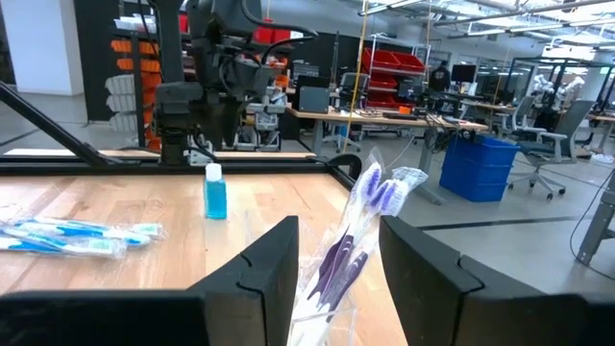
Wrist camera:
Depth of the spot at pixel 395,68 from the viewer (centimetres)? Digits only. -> 402.6
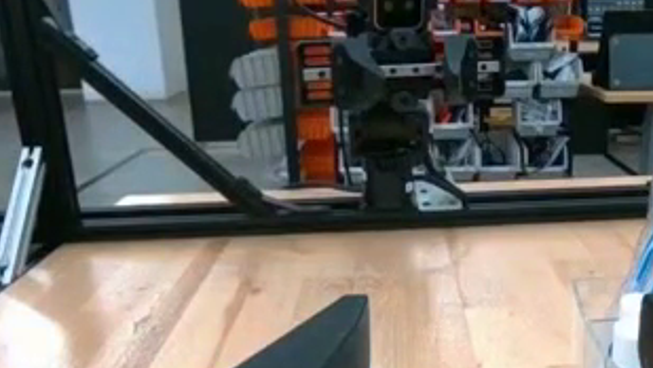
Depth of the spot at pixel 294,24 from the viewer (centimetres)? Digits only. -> 263.2
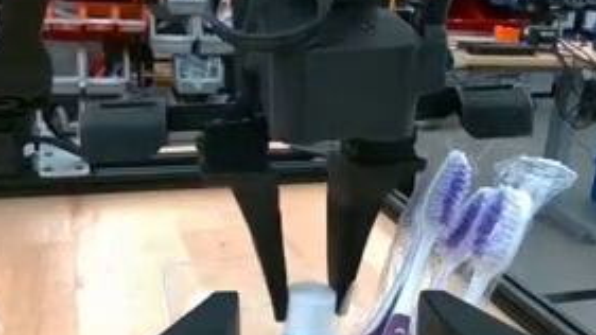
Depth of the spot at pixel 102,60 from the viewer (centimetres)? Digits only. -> 226.5
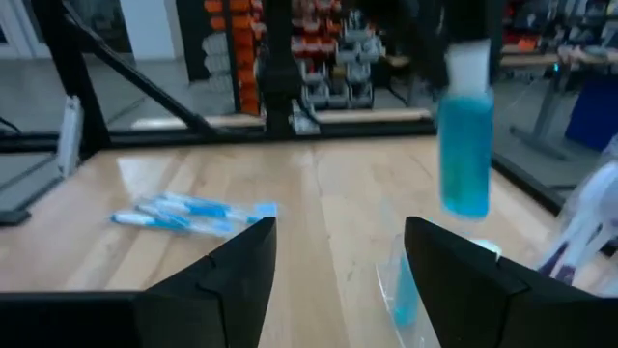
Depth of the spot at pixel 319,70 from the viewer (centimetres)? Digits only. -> 217.5
